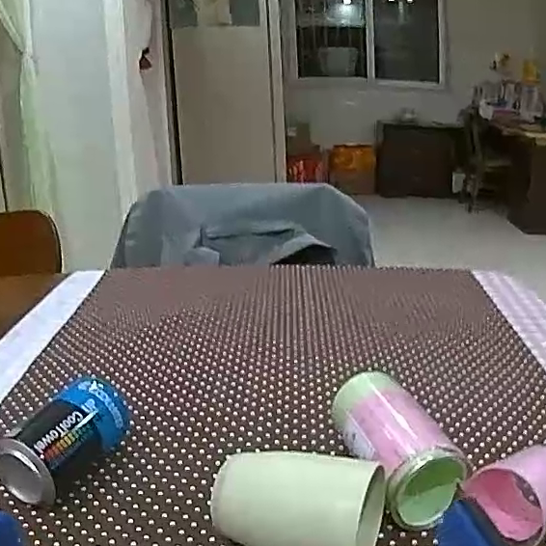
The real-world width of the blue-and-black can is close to 2.5 inches.
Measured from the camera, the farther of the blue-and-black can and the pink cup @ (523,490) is the blue-and-black can.
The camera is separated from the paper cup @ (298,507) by 14.0 inches.
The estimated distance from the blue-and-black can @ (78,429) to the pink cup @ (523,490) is 13.3 inches.
